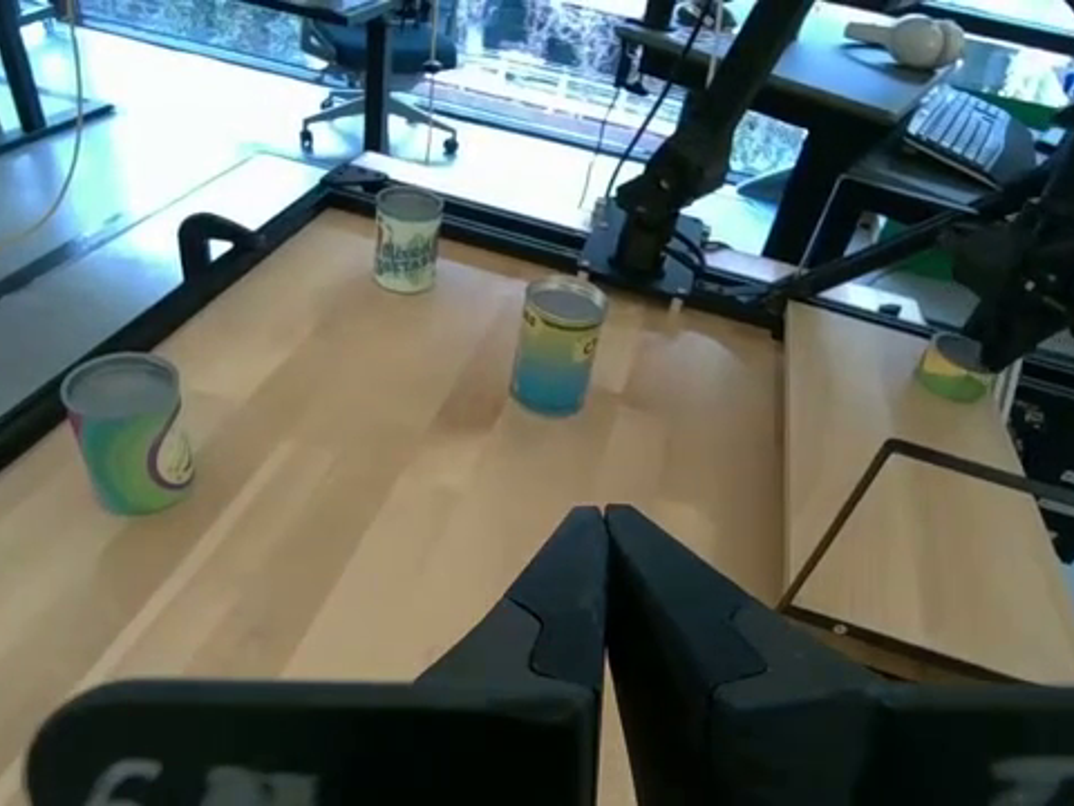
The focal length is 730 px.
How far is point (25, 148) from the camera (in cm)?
264.2
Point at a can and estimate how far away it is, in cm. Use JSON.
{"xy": [121, 392], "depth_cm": 44.2}
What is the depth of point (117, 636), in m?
0.41
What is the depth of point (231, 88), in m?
3.41
